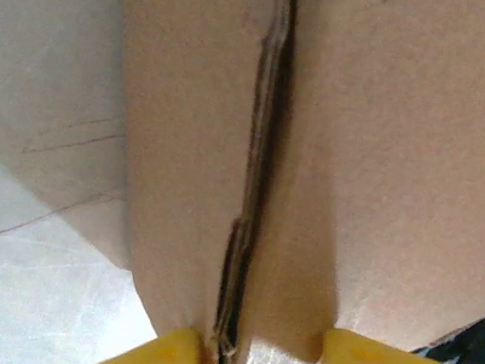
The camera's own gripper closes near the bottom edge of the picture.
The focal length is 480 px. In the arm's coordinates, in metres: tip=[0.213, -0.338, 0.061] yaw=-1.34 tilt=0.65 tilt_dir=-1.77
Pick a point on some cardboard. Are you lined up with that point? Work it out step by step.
Cardboard: at (448, 143)
Where the gripper would land if lowered vertically: (263, 354)
Gap right in the image ≈ 0.030 m
Gap up in the image ≈ 0.042 m
Image right, in the arm's axes = (cos(yaw), sin(yaw)) = (cos(-1.34), sin(-1.34)) = (0.229, -0.973)
Image up, in the arm's axes = (-sin(yaw), cos(yaw)) = (0.973, 0.229)
Move = gap right × image right + gap up × image up = 0.030 × (0.229, -0.973) + 0.042 × (0.973, 0.229) = (0.048, -0.020) m
Target = tip + move = (0.213, -0.338) + (0.048, -0.020) = (0.261, -0.358) m
Length of the move = √(0.048² + (-0.020)²) = 0.052 m
Lined up (within 0.02 m)? 0.052 ≥ 0.02, so no
